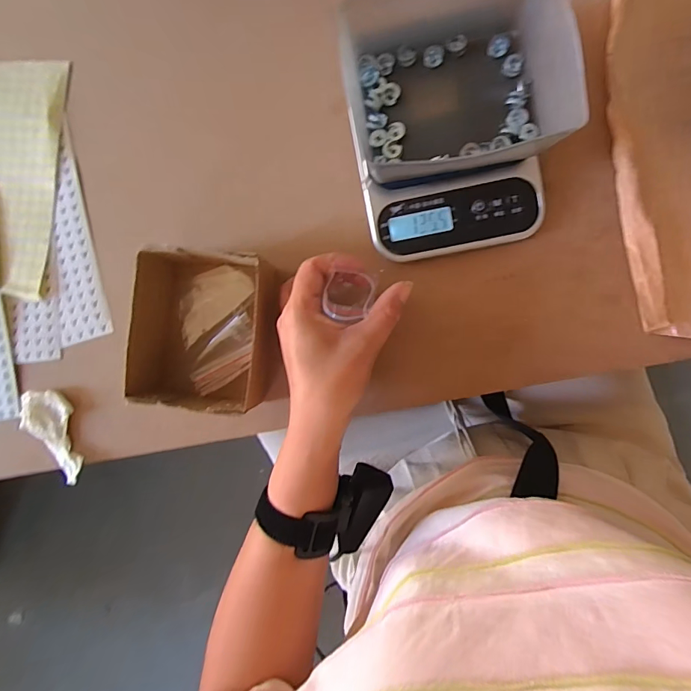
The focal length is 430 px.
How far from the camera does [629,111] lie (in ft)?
1.120

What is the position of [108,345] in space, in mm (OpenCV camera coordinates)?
(-227, -2, 411)

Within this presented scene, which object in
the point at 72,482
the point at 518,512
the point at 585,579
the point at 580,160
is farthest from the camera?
the point at 72,482

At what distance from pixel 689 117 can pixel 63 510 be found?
63.40 inches

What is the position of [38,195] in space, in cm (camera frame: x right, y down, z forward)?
(-29.6, -14.7, 40.2)

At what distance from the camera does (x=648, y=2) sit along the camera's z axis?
341mm

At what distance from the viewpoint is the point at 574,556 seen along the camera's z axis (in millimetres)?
242

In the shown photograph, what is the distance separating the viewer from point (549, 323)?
371mm

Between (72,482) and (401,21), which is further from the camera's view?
(72,482)

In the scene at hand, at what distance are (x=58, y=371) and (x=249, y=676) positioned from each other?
0.994 ft

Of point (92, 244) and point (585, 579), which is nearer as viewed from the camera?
point (585, 579)

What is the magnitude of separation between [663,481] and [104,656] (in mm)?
1590

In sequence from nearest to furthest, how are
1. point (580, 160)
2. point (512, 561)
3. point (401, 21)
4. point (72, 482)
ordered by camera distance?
point (512, 561) → point (401, 21) → point (580, 160) → point (72, 482)

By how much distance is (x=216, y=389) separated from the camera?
0.385 m

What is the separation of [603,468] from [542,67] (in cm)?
34.0

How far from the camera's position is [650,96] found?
13.57 inches

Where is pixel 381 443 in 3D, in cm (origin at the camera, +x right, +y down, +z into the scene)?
(4.3, 11.1, 51.1)

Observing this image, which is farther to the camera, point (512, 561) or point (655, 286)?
point (655, 286)

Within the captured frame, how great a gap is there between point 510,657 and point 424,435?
1.008 feet

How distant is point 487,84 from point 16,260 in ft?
1.515

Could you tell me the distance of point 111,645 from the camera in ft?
4.499

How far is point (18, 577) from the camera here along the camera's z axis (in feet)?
4.056

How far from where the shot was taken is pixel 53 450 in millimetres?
402
